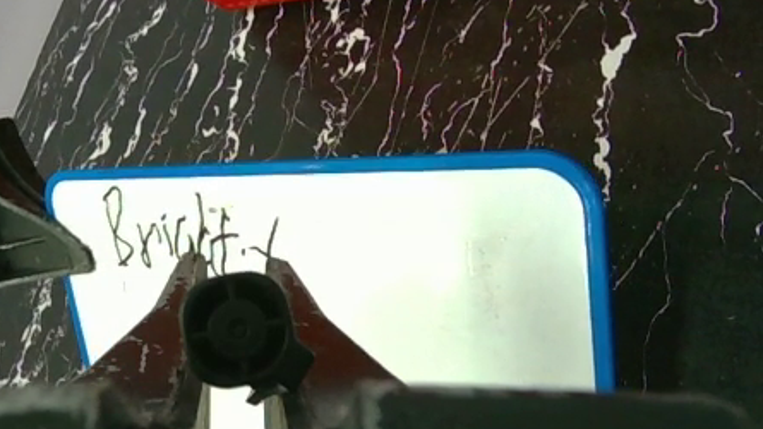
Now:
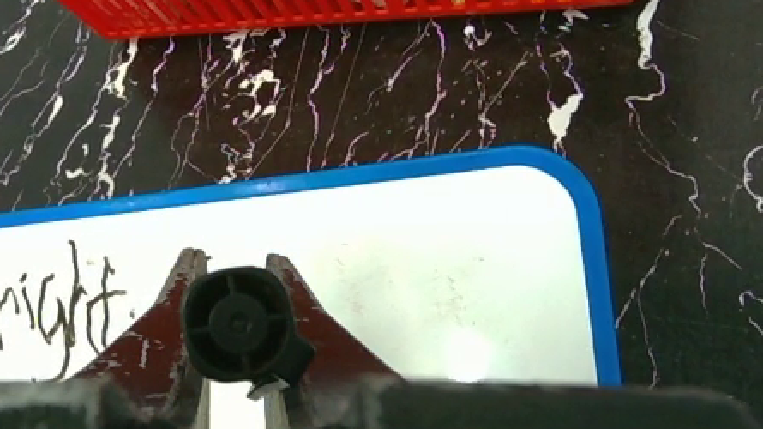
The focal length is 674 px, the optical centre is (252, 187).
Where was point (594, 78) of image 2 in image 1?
[648, 16]
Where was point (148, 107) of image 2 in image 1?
[263, 69]
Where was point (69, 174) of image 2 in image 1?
[205, 132]
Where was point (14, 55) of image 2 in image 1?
[159, 28]
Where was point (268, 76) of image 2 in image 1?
[359, 34]
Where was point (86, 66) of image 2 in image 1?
[214, 34]
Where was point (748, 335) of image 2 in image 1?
[758, 262]
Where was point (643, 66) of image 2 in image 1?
[699, 0]
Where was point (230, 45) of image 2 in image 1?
[329, 6]
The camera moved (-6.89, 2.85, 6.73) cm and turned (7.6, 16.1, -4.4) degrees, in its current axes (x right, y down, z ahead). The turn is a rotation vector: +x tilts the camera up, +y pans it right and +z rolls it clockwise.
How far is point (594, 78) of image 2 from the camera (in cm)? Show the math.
In image 1: (648, 16)
Lens distortion: small
Corrected for the turn = (648, 16) rotated by (-7.6, -16.1, 4.4) degrees = (426, 142)
Shift in x = 426 - 594 = -168 px
Pixels from centre = 426 - 252 = 174 px
Depth = (focal length · move right - pixels from centre · move ahead) / shift = (674 · (-6.89) - 174 · 6.73) / (-168) = (-4643.86 - 1171.02) / (-168) = -5814.88 / (-168) = 34.6 cm
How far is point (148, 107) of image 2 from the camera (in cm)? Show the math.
In image 1: (263, 69)
Lens distortion: small
Corrected for the turn = (263, 69) rotated by (-7.6, -16.1, 4.4) degrees = (76, 151)
Shift in x = 76 - 148 = -72 px
Pixels from centre = 76 - 252 = -176 px
Depth = (focal length · move right - pixels from centre · move ahead) / shift = (674 · (-6.89) - (-176) · 6.73) / (-72) = (-4643.86 - (-1184.48)) / (-72) = -3459.38 / (-72) = 48.0 cm
